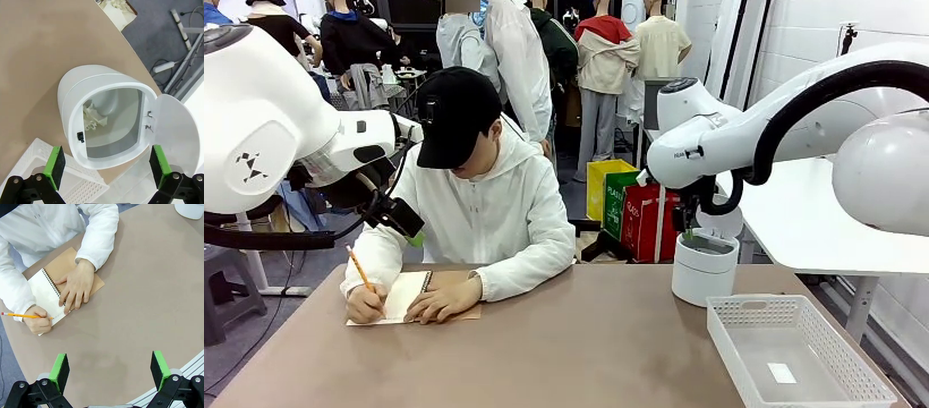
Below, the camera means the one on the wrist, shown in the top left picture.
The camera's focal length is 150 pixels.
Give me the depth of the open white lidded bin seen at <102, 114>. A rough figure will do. The camera sees the open white lidded bin seen at <102, 114> at a depth of 13 inches.
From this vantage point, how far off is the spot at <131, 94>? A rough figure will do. The picture puts the spot at <131, 94> at a depth of 11 inches.
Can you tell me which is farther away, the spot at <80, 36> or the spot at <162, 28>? From the camera's viewpoint, the farther of the spot at <80, 36> and the spot at <162, 28> is the spot at <162, 28>.
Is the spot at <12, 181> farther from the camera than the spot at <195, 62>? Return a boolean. False
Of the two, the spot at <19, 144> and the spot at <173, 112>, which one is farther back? Between the spot at <19, 144> and the spot at <173, 112>, the greater distance from the camera belongs to the spot at <19, 144>.
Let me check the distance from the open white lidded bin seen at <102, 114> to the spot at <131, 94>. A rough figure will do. Going straight from the open white lidded bin seen at <102, 114> to the spot at <131, 94> covers 3 inches.
